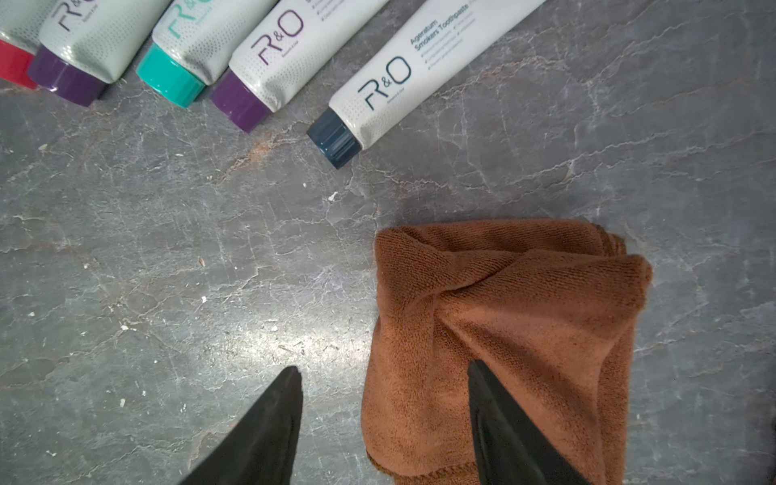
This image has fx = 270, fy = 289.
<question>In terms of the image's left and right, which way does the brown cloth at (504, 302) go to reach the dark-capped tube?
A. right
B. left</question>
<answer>B</answer>
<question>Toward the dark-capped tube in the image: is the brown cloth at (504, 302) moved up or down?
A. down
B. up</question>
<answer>B</answer>
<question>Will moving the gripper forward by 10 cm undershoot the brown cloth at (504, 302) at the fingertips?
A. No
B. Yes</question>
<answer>A</answer>
